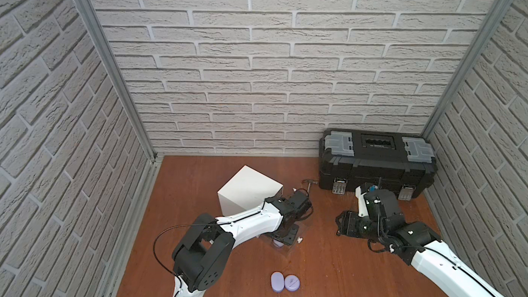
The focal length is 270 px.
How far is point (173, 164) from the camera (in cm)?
120.8
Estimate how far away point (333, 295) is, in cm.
84.7
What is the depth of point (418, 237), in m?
0.54
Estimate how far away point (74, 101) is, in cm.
76.6
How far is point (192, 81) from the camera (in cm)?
99.7
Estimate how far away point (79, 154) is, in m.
0.79
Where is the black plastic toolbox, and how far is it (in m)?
(352, 160), 0.981 m
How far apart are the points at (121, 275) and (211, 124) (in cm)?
64.6
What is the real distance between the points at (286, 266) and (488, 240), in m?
0.62
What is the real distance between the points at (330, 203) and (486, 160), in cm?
50.7
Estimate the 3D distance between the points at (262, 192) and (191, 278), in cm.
45.0
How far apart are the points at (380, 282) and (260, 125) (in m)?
0.73
